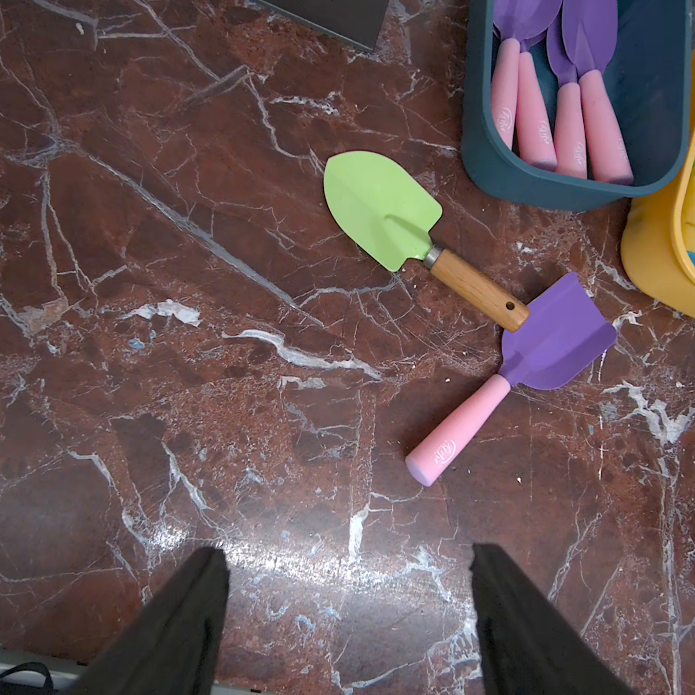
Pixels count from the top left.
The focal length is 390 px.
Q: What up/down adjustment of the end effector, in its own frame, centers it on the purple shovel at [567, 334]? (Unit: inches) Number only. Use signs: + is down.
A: 2.0
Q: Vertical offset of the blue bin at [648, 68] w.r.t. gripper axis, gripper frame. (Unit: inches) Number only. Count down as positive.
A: -5.3
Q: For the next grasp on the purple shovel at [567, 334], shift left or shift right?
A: right
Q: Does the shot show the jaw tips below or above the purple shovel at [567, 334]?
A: below
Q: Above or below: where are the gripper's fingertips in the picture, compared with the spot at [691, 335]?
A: below
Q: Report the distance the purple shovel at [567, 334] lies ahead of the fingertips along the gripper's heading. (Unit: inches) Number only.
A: 9.1
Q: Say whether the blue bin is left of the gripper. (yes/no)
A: no
